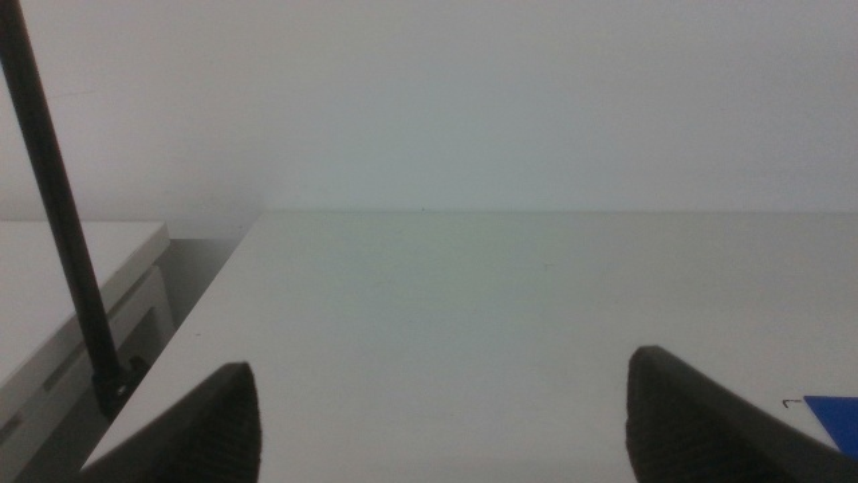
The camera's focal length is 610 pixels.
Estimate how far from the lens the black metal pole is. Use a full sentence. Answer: The black metal pole appears at a camera distance of 369 mm.
